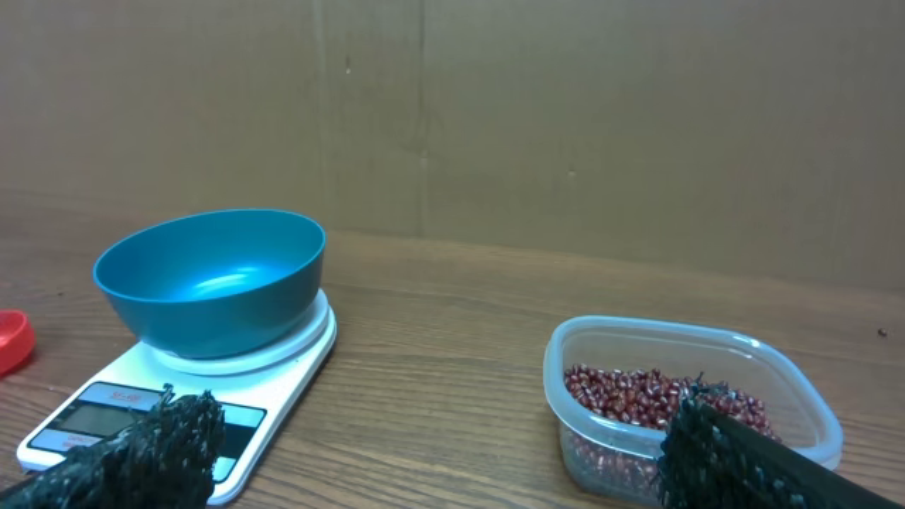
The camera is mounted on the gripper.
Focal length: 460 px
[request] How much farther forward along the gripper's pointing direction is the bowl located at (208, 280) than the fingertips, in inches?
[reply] 11.9 inches
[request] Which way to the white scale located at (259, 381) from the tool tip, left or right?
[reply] Left
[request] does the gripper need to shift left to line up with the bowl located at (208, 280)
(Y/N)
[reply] Y
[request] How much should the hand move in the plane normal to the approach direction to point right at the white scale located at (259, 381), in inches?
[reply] Left by 5.6 inches, down by 6.2 inches
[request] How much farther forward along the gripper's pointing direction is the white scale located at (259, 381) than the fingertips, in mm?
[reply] 197 millimeters
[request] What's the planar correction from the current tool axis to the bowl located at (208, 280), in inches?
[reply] Left by 8.9 inches, down by 5.1 inches
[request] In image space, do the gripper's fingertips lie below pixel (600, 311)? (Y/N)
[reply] Y
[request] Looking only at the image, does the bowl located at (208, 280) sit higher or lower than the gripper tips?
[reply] Higher
